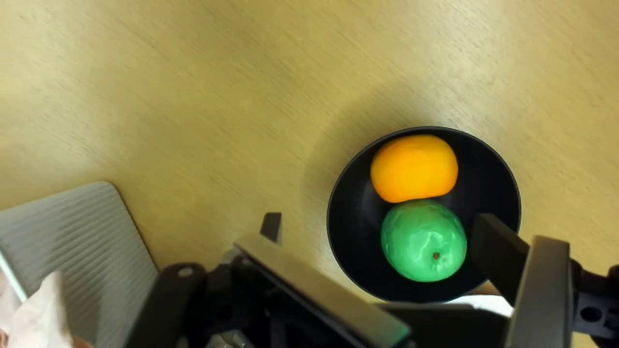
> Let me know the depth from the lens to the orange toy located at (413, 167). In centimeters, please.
30.8 centimeters
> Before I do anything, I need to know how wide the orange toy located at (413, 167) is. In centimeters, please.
7.7 centimeters
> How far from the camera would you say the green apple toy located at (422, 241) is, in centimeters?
31.7 centimeters
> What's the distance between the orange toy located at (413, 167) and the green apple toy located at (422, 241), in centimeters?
6.8 centimeters
